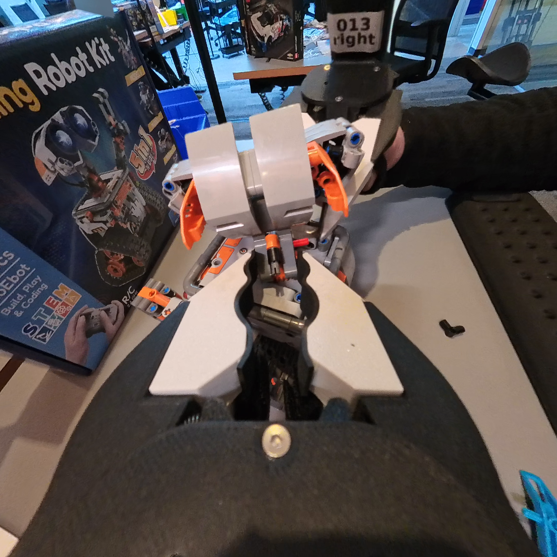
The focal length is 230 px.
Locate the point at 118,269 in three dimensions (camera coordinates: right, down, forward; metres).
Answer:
(-0.181, -0.011, 0.264)

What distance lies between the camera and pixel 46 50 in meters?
0.182

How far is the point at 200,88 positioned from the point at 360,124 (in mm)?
4137

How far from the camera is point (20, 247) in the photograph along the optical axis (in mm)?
174

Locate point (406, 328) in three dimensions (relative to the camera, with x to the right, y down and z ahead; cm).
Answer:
(13.0, 5.1, 23.7)

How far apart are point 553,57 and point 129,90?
177.49 inches

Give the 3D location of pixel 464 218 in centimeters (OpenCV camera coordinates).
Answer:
(23.9, -7.7, 30.1)

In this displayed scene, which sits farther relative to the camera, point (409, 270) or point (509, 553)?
point (409, 270)

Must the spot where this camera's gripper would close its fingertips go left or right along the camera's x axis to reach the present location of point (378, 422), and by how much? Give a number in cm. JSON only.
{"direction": "right", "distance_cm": 2.4}

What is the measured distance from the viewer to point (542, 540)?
14.1cm

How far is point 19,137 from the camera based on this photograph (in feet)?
0.554

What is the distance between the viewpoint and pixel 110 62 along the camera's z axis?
0.237 m

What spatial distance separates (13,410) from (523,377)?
477 mm

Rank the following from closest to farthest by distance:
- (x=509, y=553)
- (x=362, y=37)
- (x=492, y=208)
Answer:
1. (x=509, y=553)
2. (x=362, y=37)
3. (x=492, y=208)

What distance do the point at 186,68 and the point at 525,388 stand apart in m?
4.473

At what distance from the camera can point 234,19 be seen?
3.965 m

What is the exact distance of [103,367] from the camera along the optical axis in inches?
9.80

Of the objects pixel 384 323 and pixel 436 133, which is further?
pixel 436 133

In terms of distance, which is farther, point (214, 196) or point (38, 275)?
point (38, 275)

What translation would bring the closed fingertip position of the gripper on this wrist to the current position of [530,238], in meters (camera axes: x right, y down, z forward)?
(0.281, -0.029, 0.109)

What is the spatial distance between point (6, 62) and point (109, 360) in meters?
0.255

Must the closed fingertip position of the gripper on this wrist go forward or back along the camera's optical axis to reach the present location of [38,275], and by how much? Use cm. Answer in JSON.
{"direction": "forward", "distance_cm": 3.6}

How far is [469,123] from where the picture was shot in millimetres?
264

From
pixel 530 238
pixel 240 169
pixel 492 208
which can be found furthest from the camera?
pixel 492 208

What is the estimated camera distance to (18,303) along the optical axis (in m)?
0.176

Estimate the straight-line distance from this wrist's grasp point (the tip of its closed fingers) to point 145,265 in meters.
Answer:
0.234

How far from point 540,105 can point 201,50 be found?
4.446 ft
